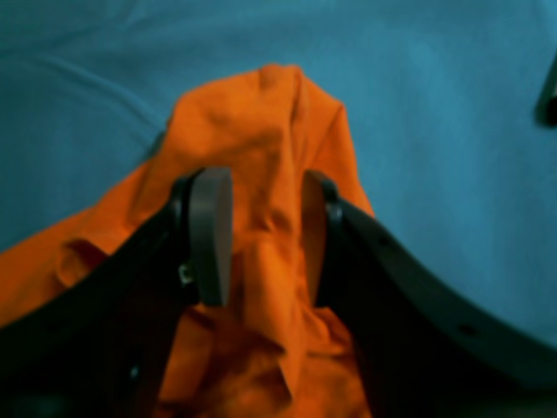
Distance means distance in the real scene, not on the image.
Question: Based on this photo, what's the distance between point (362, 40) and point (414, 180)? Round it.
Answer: 9 cm

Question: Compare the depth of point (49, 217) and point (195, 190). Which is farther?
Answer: Point (49, 217)

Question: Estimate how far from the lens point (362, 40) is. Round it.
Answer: 20 cm

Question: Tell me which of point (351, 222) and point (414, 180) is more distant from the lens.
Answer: Point (414, 180)

